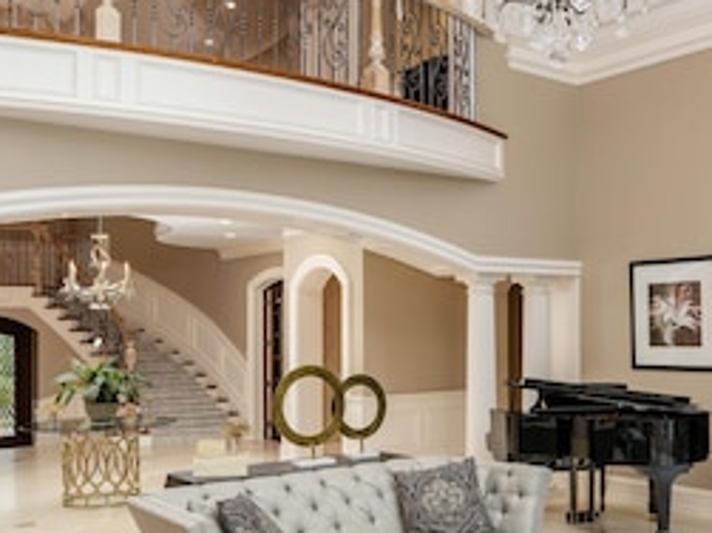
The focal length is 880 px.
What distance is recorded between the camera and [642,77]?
753 centimetres

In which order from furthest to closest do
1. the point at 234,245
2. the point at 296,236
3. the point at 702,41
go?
the point at 234,245 > the point at 296,236 > the point at 702,41

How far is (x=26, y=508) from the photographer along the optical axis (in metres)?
8.35

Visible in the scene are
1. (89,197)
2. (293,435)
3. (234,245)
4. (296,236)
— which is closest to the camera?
(293,435)

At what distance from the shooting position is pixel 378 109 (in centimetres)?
642

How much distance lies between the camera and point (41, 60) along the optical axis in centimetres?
542

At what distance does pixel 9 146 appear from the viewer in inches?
226

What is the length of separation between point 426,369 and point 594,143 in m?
3.42

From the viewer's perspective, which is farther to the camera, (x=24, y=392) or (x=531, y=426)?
(x=24, y=392)

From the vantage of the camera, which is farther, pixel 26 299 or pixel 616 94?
pixel 26 299

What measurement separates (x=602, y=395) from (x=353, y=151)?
103 inches

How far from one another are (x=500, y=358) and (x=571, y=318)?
1878 mm

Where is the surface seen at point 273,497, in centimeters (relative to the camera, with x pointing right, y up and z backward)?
(-39, -117, -449)

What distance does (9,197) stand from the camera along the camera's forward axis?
5685mm

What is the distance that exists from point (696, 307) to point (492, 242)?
1823 mm

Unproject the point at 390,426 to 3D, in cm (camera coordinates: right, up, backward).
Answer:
(41, -180, -980)

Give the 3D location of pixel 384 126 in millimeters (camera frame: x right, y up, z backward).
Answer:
(236, 997, -6445)

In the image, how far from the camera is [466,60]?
7.67m

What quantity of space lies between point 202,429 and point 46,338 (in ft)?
9.38

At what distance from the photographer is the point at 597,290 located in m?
7.87

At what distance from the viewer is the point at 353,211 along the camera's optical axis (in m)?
6.89

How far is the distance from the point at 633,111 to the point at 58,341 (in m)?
9.76

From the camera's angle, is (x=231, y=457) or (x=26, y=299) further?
(x=26, y=299)
